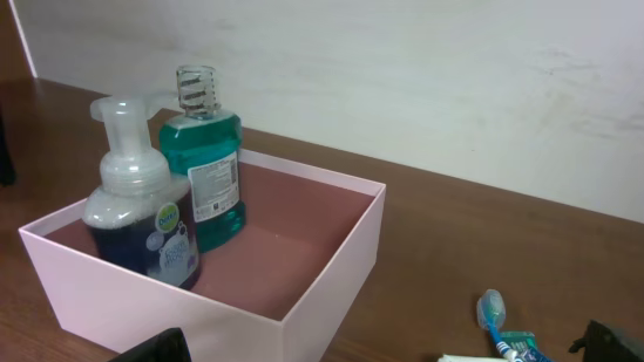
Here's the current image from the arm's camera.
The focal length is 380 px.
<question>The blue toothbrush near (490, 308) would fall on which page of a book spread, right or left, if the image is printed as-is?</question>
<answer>Right</answer>
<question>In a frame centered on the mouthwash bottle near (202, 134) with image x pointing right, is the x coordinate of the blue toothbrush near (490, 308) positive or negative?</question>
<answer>Positive</answer>
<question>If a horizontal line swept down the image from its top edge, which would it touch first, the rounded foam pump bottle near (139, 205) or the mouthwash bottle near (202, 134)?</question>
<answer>The mouthwash bottle</answer>
